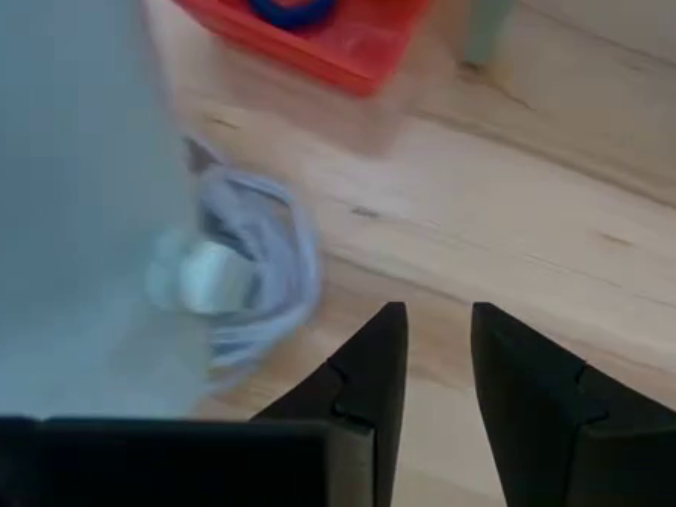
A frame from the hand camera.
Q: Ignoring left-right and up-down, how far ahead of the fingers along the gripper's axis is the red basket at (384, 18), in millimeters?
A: 169
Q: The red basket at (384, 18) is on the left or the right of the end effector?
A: left
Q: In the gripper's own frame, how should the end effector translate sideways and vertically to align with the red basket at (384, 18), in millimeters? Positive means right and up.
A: [-15, 72]
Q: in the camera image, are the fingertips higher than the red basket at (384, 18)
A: no
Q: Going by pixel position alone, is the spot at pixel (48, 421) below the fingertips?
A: yes
